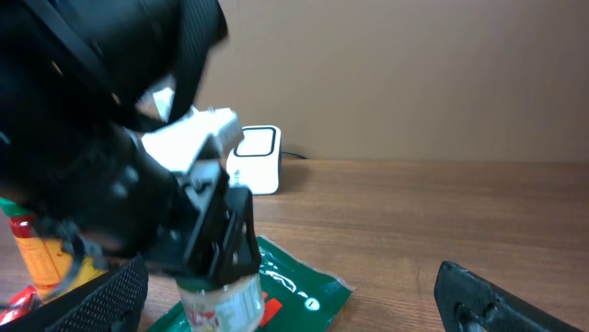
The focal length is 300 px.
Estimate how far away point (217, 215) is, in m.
0.170
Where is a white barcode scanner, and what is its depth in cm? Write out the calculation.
Position in the image: (254, 160)
Edges: (227, 160), (281, 160)
Size in pixels = 281 - 227 = 54 px
Real size ~ 9.2 cm
Distance = focal length * real size / size in pixels = 300 * 9.2 / 54 = 51.1 cm
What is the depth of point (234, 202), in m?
0.188
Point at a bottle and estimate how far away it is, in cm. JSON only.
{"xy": [48, 262], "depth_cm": 25.0}
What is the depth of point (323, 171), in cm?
59.1
